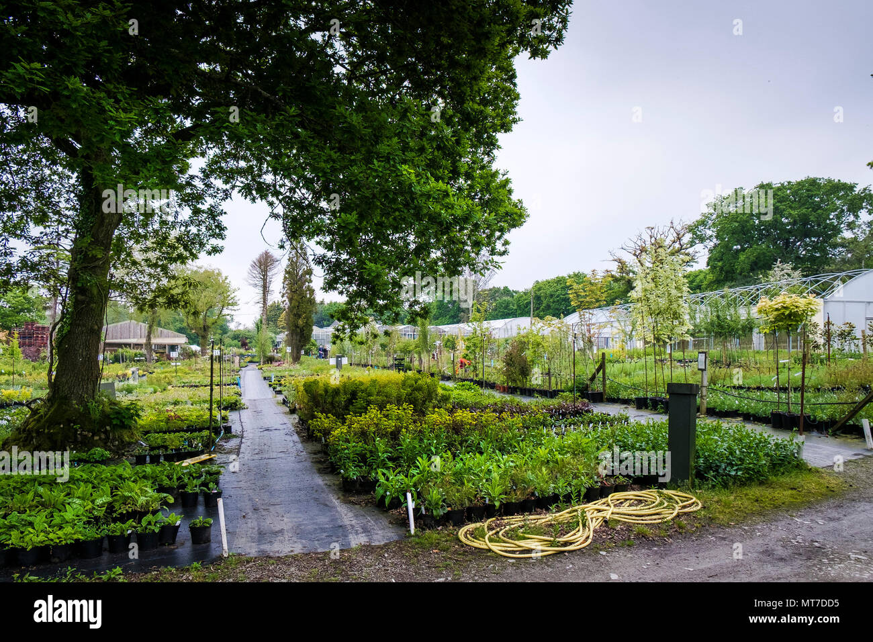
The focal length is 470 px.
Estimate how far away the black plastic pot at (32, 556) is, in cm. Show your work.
Opposite edges: (16, 558), (49, 555)
Actual size ≈ 26.0 cm
Size in pixels = √((49 - 16)² + (558 - 555)²) = 33 px
Depth = focal length × actual size / size in pixels = 470 × 26.0 / 33 = 370.3 cm
